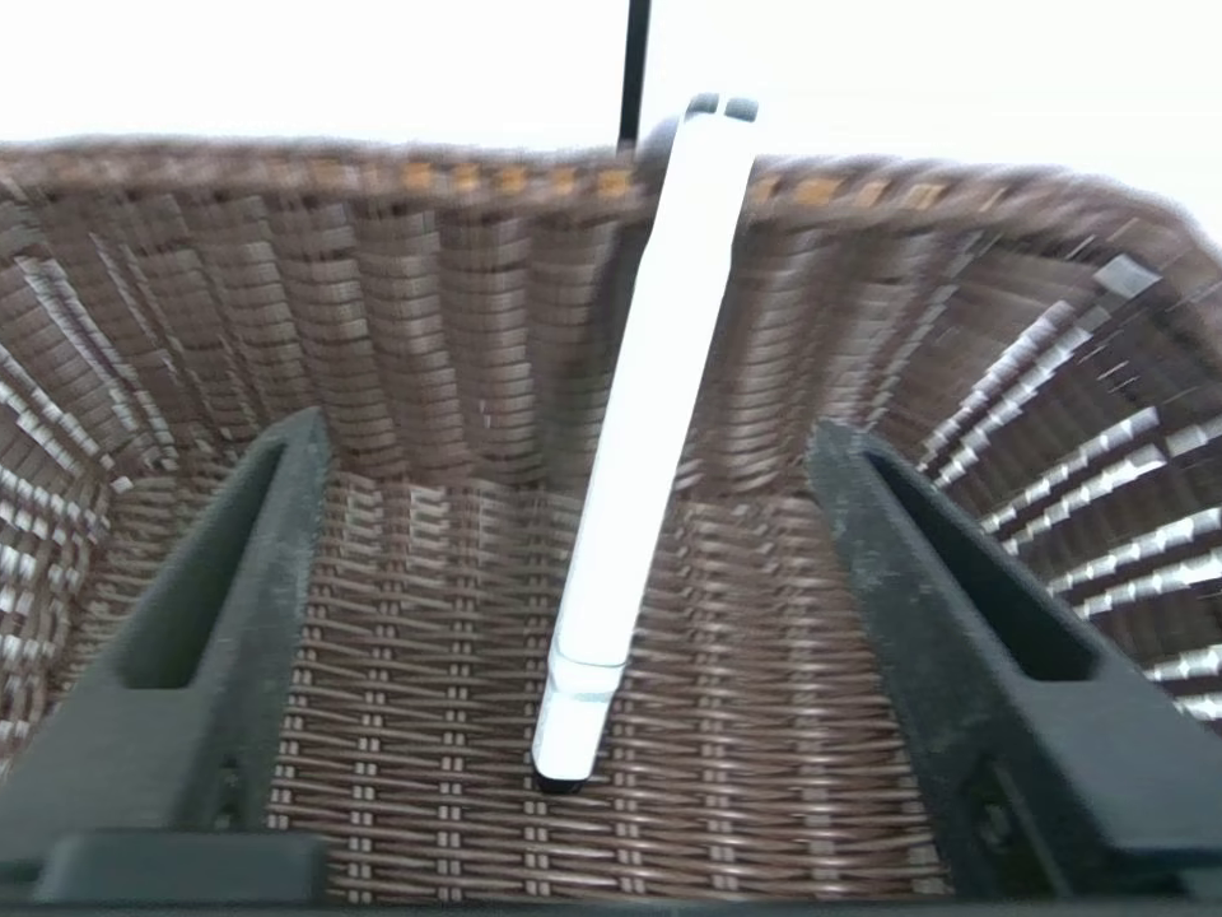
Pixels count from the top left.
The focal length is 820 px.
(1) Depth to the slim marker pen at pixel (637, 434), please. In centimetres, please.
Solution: 16.3 cm
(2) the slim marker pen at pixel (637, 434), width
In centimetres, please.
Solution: 1.6 cm
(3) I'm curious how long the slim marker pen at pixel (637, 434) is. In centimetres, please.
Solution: 15.5 cm
